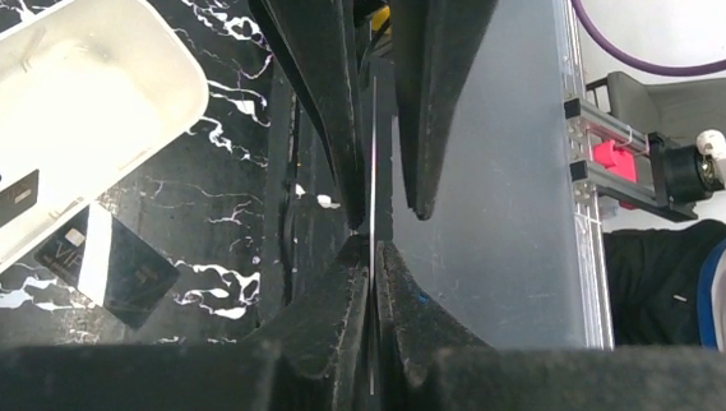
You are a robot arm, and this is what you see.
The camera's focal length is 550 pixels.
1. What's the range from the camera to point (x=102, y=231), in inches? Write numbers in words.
Sixteen inches.
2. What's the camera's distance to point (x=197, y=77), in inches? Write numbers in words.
Fifteen inches.
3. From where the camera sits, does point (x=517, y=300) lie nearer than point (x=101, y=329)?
No.
